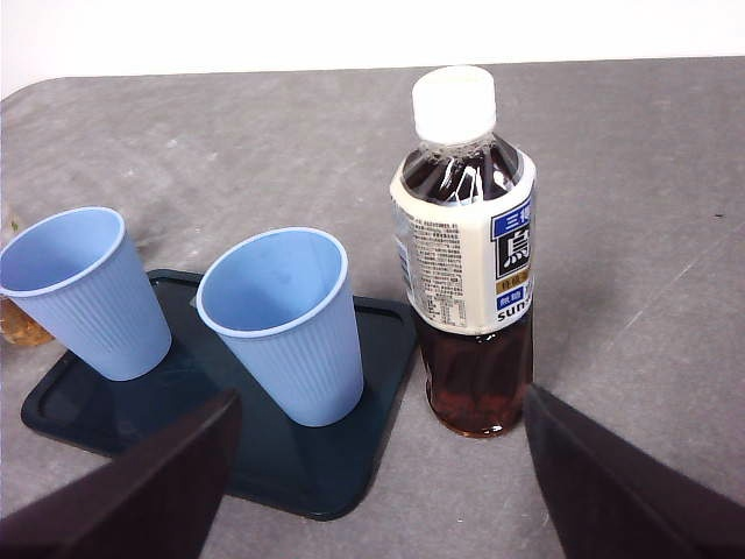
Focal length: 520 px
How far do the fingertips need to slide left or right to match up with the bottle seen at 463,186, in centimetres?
Probably 3.0 centimetres to the right.
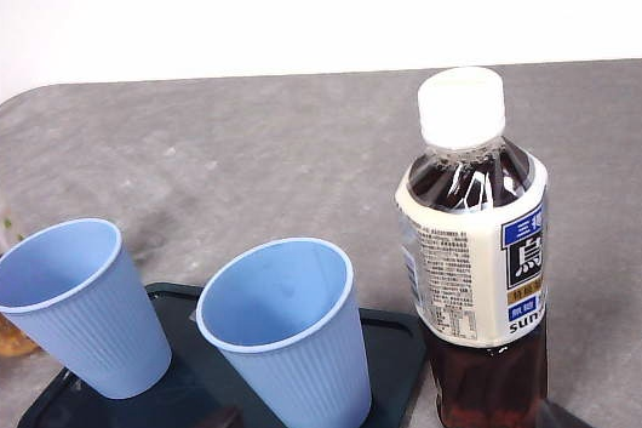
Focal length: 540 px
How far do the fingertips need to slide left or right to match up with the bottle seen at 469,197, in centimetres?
Probably 2.9 centimetres to the right.
